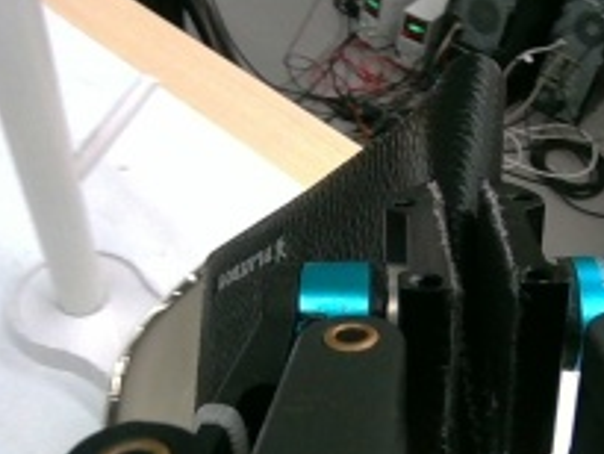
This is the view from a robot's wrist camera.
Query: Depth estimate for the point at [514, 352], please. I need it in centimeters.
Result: It's 8.5 cm away.
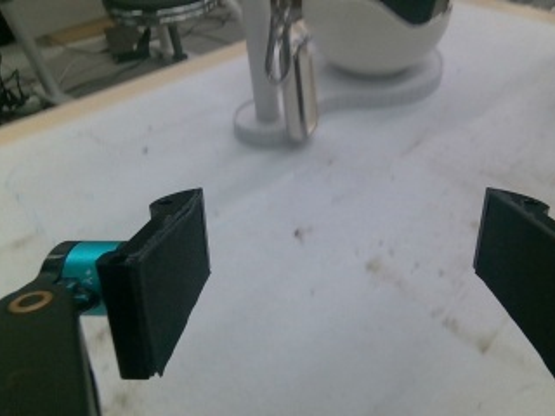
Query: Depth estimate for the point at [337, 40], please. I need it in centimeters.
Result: It's 31.9 cm away.
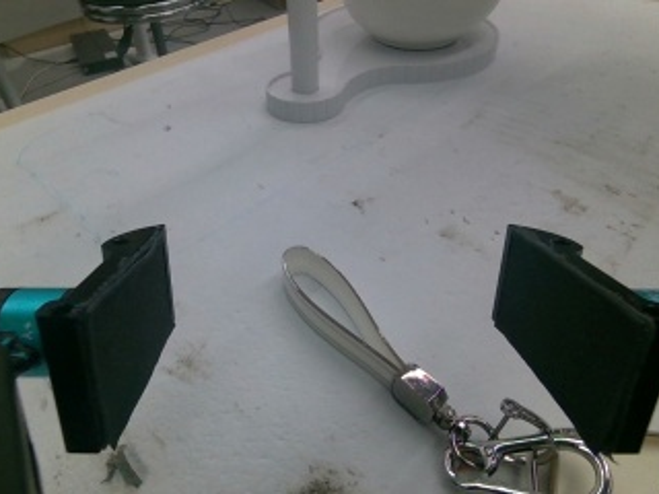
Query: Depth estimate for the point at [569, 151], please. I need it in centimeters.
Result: It's 29.3 cm away.
